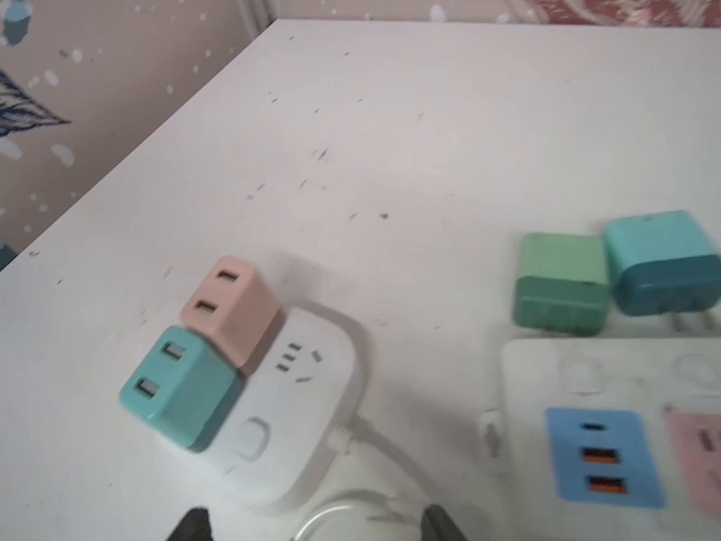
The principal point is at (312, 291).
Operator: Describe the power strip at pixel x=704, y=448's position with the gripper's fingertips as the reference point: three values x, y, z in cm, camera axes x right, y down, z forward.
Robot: (14.4, 0.3, 5.5)
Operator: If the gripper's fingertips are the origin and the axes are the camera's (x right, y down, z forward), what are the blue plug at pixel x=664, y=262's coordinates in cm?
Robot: (16.9, -6.4, 10.1)
